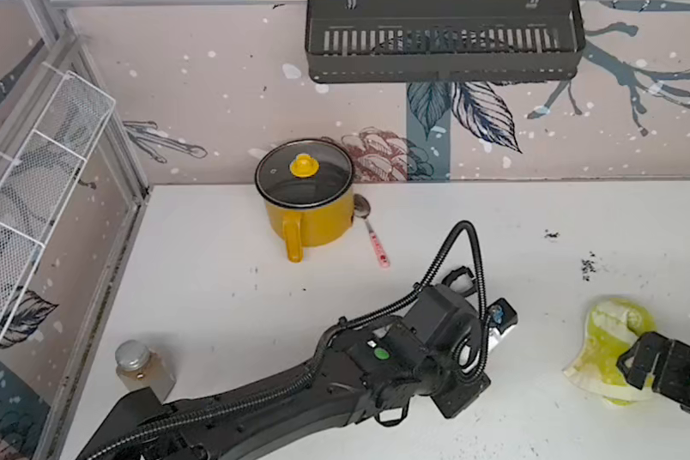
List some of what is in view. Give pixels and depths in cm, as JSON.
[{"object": "black hanging wire basket", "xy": [533, 34], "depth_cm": 95.7}, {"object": "yellow pot with lid", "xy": [304, 184], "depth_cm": 108.7}, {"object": "pink handled spoon", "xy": [361, 206], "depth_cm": 118.7}]
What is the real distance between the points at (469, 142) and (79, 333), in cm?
78.0
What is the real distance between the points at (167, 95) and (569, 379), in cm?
84.8
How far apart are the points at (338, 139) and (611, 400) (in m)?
0.671
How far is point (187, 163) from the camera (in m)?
1.223
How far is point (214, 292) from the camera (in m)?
1.079
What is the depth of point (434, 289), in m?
0.653
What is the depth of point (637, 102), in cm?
114.4
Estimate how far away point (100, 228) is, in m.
1.184
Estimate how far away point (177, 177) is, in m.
1.259
